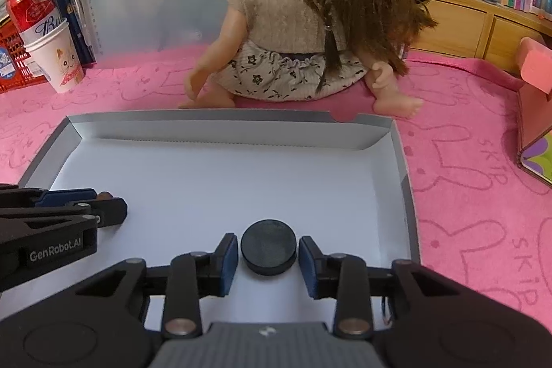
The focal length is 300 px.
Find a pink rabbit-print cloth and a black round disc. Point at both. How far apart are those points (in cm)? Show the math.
Pink rabbit-print cloth: at (471, 195), depth ≈ 18.9 cm
Black round disc: at (269, 246), depth ≈ 16.8 cm
Offset in the image plane ≈ 15.8 cm
Depth offset = 18.9 - 16.8 = 2.1 cm
Total distance = √(offset in the image plane² + depth offset²) = √(15.8² + 2.1²) = 15.9 cm
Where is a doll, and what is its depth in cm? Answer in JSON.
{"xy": [291, 35], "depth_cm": 24.6}
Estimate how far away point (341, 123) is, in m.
0.210
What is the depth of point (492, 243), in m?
0.161
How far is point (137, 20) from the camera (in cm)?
34.0
